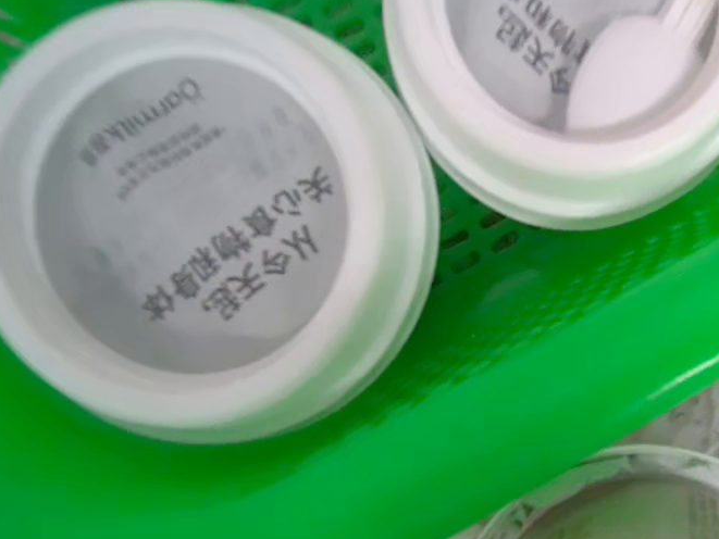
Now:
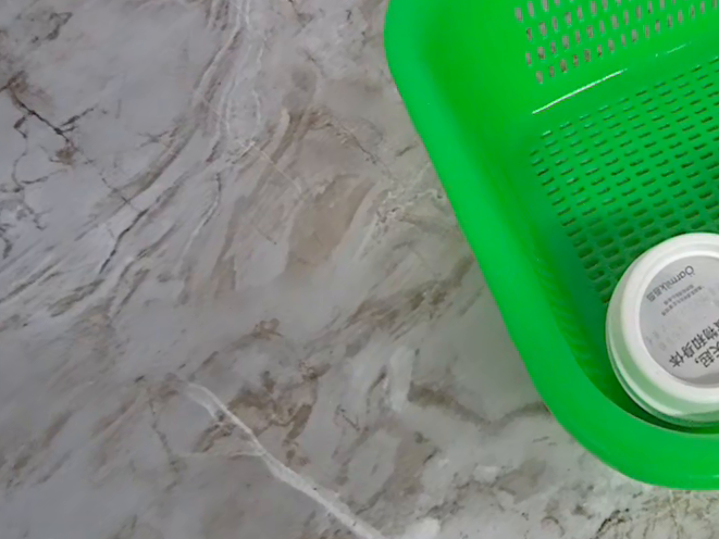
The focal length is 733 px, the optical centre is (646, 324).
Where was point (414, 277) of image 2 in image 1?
out of view
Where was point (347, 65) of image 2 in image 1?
out of view
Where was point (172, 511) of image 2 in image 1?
out of view
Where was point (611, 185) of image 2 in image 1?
out of view
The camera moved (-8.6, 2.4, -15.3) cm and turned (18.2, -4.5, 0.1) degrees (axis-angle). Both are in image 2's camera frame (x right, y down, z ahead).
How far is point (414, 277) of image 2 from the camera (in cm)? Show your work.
In image 1: out of view, so can't triangulate
Estimated depth ≈ 36.7 cm
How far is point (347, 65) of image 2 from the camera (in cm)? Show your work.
In image 1: out of view, so can't triangulate
Estimated depth ≈ 41.5 cm
